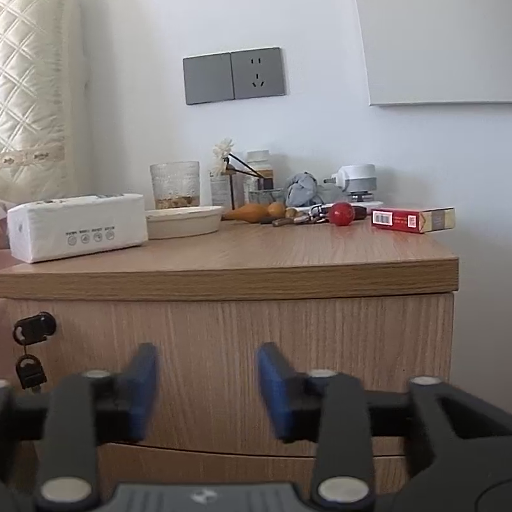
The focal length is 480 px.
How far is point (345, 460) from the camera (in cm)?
6.4
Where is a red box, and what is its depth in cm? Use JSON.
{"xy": [412, 219], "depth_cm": 43.9}
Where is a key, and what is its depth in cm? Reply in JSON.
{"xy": [30, 369], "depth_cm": 39.3}
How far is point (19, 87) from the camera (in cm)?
72.9
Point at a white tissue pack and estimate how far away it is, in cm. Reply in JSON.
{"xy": [78, 229], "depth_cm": 46.9}
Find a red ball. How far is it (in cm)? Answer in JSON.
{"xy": [340, 214], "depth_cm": 54.9}
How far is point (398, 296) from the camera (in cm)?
32.6
